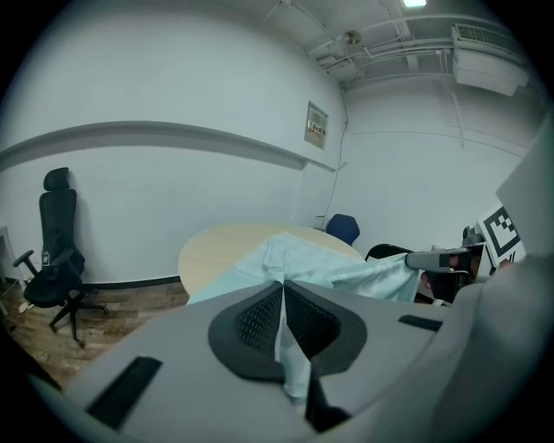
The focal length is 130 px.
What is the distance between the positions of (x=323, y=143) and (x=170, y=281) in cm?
240.7

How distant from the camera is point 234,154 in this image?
1.111m

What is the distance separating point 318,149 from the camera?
1.522 m

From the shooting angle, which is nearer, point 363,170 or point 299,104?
point 299,104

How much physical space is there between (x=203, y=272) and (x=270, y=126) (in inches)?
49.66

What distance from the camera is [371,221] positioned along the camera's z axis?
61.25 inches

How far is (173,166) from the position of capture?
33.07 inches

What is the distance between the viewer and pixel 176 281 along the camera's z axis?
104.0cm

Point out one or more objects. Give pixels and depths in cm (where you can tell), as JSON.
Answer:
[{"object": "table", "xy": [215, 247], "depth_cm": 59.3}, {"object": "tablecloth", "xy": [302, 269]}]

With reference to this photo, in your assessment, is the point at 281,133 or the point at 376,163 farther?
the point at 376,163

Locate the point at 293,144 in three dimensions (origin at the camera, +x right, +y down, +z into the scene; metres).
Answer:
(0.167, -0.812, 1.277)

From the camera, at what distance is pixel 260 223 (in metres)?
1.065

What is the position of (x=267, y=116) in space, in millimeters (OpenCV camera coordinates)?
(-87, -955, 1017)

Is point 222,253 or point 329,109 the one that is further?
point 329,109

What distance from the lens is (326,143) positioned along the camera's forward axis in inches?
62.50

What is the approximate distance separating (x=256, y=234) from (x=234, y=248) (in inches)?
8.96

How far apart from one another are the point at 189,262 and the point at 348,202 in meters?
1.992

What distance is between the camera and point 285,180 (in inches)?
61.15
